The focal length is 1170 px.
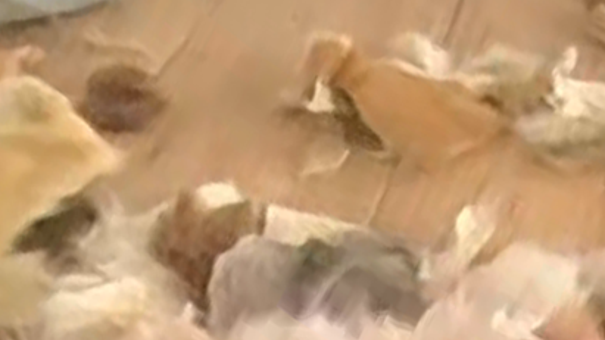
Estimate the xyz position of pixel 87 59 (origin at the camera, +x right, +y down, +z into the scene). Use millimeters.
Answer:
(-172, -88, 940)

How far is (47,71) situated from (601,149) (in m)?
0.442

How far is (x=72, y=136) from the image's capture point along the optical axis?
0.746 m

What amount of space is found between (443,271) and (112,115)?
0.308m

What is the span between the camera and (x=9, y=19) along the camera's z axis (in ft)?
3.232

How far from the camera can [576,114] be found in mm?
789

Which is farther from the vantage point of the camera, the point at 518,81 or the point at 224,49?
the point at 224,49

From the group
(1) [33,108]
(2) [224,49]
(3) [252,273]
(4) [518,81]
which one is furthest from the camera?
(2) [224,49]

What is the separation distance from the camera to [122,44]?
3.147 feet

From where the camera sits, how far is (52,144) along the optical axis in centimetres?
74.0

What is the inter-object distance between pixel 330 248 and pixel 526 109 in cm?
21.2

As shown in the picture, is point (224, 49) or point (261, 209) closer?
point (261, 209)

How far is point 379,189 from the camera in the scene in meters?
0.776

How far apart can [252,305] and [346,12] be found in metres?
0.447

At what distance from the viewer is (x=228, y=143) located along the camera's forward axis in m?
0.830

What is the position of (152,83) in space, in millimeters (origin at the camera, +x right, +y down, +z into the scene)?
(-113, -65, 886)

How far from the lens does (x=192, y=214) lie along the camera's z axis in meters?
0.704

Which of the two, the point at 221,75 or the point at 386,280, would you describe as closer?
the point at 386,280

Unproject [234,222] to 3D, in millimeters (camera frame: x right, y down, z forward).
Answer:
(-40, 31, 694)

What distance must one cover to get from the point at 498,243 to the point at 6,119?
12.42 inches

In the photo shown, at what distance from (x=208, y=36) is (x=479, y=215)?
1.075ft

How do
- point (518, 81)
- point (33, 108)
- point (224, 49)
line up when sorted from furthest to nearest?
point (224, 49)
point (518, 81)
point (33, 108)

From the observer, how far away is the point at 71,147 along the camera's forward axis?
74.2 cm
